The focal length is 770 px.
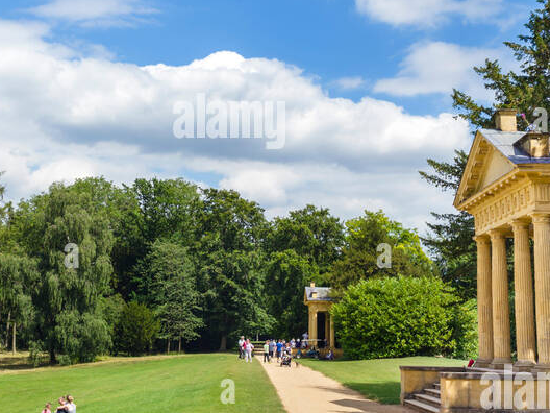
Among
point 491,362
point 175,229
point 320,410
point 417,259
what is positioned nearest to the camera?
point 320,410

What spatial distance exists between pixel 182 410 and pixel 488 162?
12.9m

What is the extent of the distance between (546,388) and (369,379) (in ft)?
47.2

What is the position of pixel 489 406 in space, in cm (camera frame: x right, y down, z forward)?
(507, 474, 1891)

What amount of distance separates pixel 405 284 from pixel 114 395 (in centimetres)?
1981

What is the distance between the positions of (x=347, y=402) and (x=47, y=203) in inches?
1396

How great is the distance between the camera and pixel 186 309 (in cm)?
6590

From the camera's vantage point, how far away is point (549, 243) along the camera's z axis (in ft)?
71.2

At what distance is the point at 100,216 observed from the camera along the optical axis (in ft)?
193

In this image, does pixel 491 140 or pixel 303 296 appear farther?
pixel 303 296

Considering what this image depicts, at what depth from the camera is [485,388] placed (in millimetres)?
19029

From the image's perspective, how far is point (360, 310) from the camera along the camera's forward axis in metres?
44.6

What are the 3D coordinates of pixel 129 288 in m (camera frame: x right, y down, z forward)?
(-14.20, 7.89, 74.05)

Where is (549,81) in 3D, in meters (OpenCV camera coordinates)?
(12.01, -5.51, 34.29)

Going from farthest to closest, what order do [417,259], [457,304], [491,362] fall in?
[417,259] > [457,304] > [491,362]

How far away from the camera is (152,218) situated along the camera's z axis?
7727 cm

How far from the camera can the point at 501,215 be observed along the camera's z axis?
81.5 ft

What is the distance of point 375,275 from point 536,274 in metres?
30.3

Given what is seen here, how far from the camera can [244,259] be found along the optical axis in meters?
69.9

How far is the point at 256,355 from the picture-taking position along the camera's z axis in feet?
183

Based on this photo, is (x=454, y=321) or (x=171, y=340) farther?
(x=171, y=340)

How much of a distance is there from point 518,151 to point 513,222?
7.10ft

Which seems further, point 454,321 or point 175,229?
point 175,229
